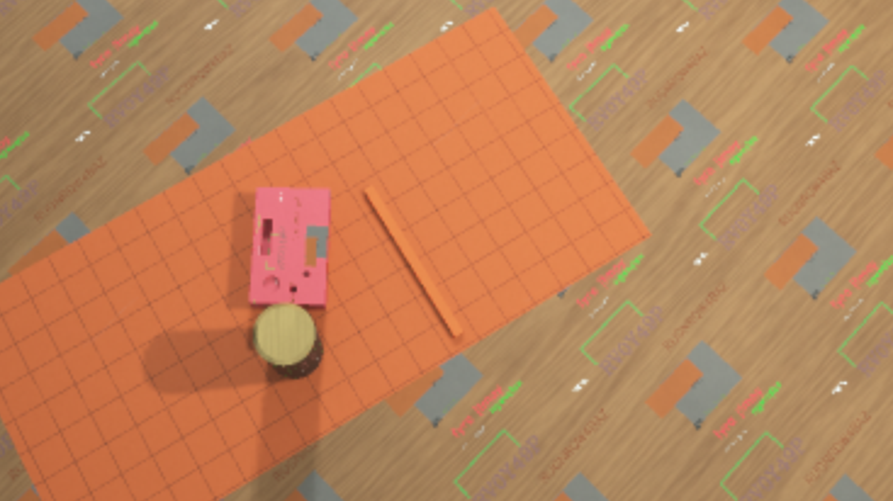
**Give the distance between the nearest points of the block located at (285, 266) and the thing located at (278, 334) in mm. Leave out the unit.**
15

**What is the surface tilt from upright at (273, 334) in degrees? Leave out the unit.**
90

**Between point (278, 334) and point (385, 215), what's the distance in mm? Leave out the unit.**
207

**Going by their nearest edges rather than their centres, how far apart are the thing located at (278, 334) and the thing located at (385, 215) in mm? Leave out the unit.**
112

